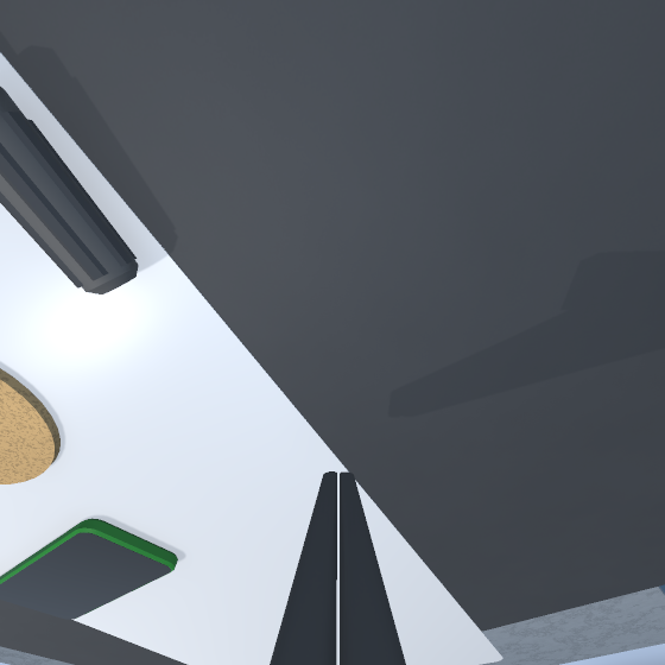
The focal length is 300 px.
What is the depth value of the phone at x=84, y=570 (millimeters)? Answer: 214 millimeters
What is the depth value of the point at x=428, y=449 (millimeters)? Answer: 164 millimeters
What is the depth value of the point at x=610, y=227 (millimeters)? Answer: 106 millimeters
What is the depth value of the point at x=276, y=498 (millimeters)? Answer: 186 millimeters
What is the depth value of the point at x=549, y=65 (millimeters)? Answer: 84 millimeters
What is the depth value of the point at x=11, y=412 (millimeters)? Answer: 143 millimeters
